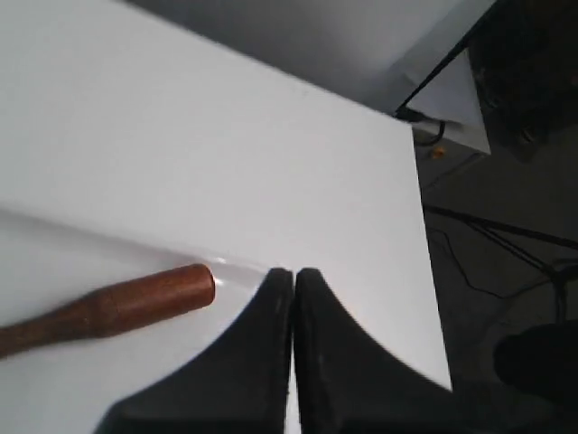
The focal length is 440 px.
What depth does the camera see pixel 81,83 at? Pixel 81,83 sits about 37 cm away.
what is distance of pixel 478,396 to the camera It's 132 cm away.
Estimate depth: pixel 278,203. Looks like 42 cm.
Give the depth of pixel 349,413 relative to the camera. Depth: 5 cm.
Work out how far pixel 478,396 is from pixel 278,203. I get 121 cm.
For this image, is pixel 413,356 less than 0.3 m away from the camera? no
